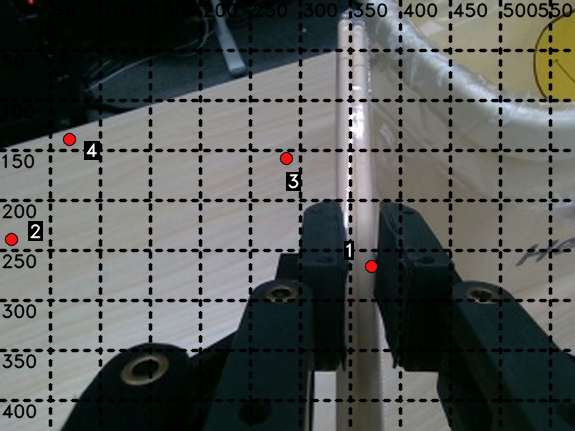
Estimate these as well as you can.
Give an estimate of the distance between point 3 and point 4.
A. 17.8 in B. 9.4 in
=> B
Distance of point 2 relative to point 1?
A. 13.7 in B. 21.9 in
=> A
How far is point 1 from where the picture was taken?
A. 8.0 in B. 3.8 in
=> B
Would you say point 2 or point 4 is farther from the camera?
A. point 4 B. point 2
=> A
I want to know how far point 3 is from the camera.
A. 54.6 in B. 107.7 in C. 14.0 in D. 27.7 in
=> C
